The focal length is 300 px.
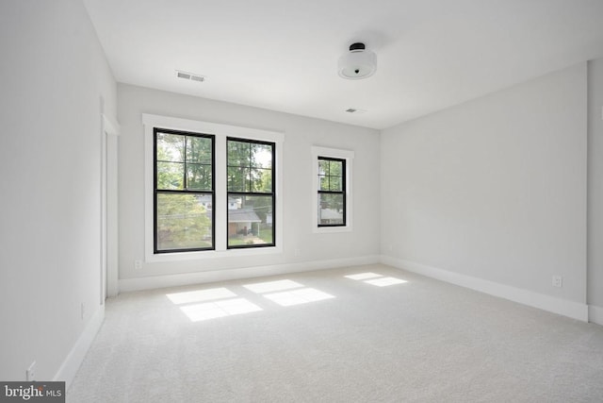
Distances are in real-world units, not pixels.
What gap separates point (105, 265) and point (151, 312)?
1072 millimetres

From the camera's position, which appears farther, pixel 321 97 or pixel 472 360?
pixel 321 97

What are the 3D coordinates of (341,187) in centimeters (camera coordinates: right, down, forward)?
(81, -29, 607)

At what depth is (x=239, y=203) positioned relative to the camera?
494cm

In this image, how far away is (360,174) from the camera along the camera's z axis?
612 cm

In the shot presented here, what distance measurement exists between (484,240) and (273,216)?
327 cm

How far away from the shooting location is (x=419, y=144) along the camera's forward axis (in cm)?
540

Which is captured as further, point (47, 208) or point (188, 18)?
point (188, 18)

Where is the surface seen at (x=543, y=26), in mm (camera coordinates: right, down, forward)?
(2180, -1573, 2699)

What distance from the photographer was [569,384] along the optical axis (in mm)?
2072

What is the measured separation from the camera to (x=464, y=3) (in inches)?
95.6

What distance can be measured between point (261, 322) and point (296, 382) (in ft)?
3.64

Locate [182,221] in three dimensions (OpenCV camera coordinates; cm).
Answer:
(-178, 30, 448)

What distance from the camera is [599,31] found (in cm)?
276

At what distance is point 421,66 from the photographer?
3479mm

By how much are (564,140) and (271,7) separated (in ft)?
11.7

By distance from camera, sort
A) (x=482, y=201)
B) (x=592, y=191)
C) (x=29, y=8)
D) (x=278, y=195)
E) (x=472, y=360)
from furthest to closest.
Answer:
1. (x=278, y=195)
2. (x=482, y=201)
3. (x=592, y=191)
4. (x=472, y=360)
5. (x=29, y=8)

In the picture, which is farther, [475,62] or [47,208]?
[475,62]

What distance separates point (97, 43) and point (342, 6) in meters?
2.40

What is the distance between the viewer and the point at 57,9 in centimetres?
191

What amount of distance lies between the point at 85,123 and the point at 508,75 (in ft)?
15.1

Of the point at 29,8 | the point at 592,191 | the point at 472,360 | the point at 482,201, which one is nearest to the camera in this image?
the point at 29,8

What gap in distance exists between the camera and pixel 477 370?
2242 mm
